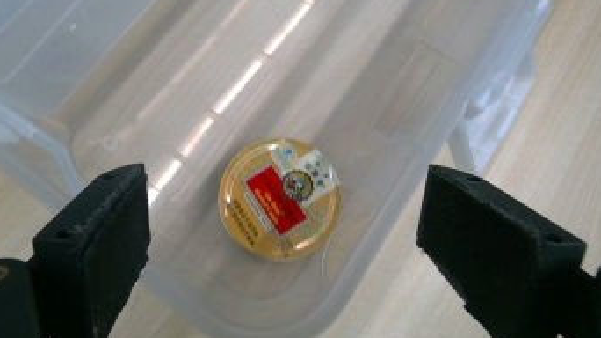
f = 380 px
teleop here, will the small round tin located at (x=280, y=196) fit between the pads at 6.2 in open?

Yes.

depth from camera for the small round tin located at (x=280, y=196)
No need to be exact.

22 cm.

